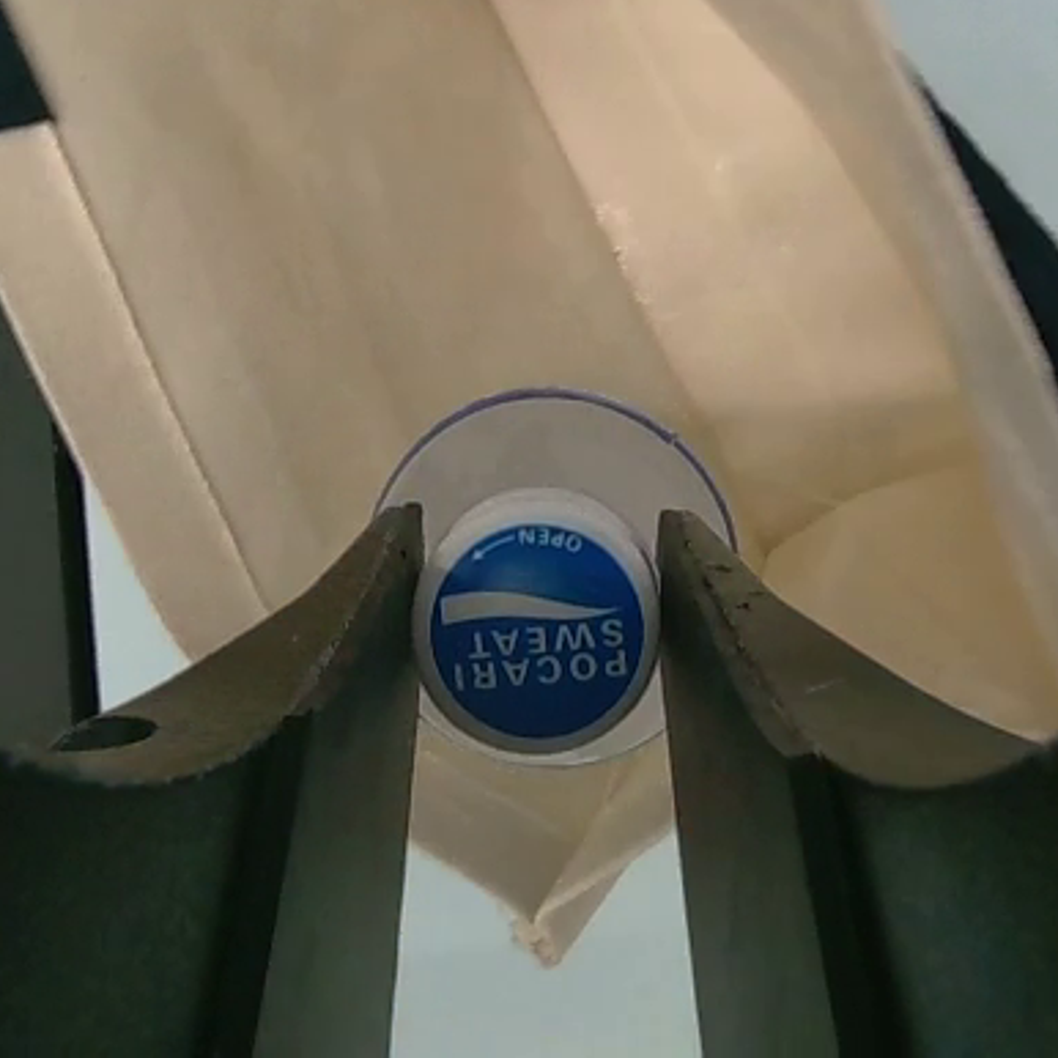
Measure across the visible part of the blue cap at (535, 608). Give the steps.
Physical span: about 3.0 cm
Opposite edges: (535, 491), (535, 752)
Apparent span = 752 - 491 = 261 px
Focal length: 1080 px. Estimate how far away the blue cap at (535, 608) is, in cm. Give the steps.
Distance = focal length * physical span / apparent span = 1080 * 3.0 / 261 = 12.4 cm
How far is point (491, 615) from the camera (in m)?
0.123
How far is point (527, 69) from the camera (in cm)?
44.3
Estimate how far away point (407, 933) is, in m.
0.439
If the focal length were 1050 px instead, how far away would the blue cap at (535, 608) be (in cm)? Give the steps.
Distance = focal length * physical span / apparent span = 1050 * 3.0 / 261 = 12.1 cm
